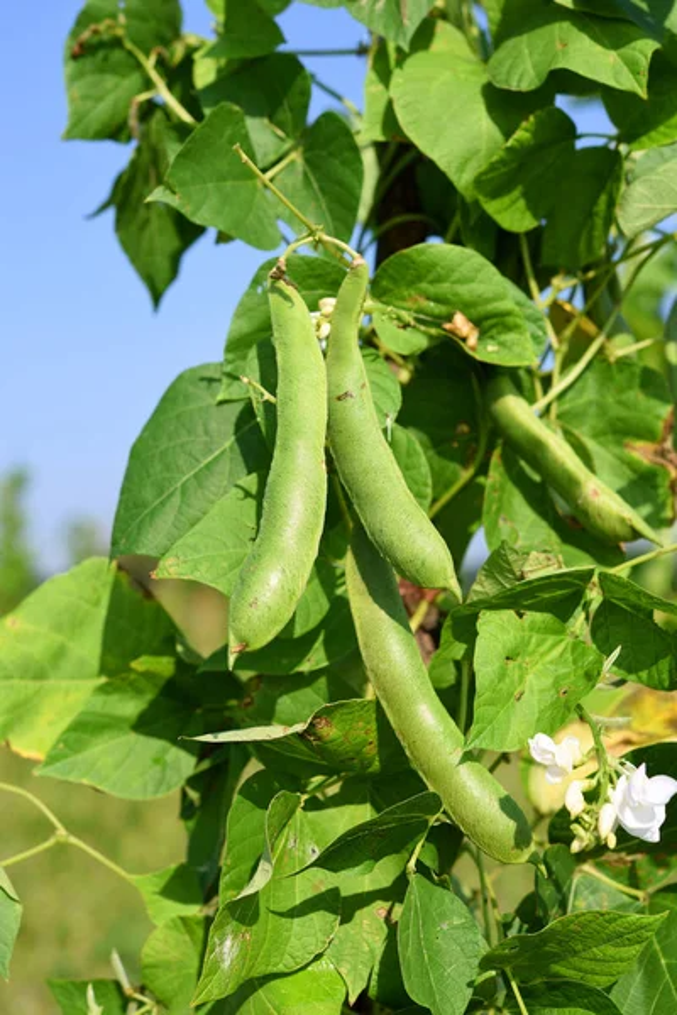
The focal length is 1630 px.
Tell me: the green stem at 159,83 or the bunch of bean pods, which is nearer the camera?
The bunch of bean pods, by the look of it.

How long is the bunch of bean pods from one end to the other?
0.195 m, roughly.

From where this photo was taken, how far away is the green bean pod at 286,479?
The depth is 0.493 m.

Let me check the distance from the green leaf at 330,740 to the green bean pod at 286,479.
I get 0.088 m.

